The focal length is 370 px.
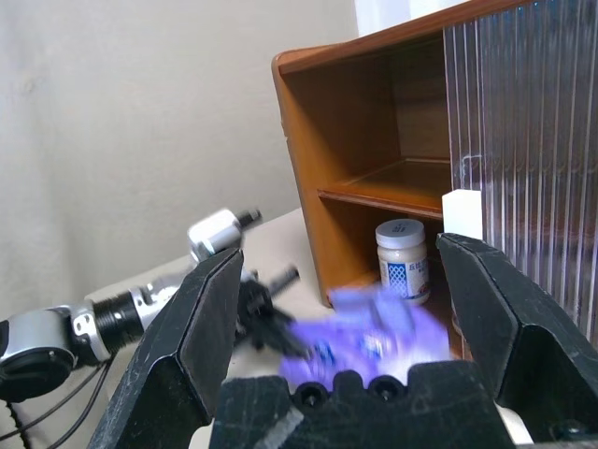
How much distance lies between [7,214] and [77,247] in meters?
0.145

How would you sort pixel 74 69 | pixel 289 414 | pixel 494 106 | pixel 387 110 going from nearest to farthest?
pixel 289 414 → pixel 494 106 → pixel 387 110 → pixel 74 69

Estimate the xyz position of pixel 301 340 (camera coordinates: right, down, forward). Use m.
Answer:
(0.005, 0.098, 0.309)

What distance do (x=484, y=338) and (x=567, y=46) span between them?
0.694ft

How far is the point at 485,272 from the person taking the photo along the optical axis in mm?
81

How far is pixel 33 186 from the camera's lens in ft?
2.430

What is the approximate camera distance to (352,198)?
1.323 feet

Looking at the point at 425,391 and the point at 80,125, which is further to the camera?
the point at 80,125

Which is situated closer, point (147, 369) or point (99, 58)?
point (147, 369)

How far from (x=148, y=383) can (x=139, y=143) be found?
2.841ft

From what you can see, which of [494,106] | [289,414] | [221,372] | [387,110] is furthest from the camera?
[387,110]

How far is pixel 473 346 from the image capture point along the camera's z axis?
0.280 feet

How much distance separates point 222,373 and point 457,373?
0.053 meters

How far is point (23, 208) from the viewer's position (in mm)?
739

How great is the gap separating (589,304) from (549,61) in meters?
0.157

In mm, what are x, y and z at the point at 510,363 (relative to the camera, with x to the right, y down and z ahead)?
(42, 27, 70)

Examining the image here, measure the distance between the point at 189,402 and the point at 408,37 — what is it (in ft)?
0.935

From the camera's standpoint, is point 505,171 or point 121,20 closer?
point 505,171

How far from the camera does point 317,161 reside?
454 mm

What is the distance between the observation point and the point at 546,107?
0.220m

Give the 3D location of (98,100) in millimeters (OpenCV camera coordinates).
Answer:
(-428, -273, 775)

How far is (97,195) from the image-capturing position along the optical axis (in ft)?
2.647

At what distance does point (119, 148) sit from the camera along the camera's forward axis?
81.2cm
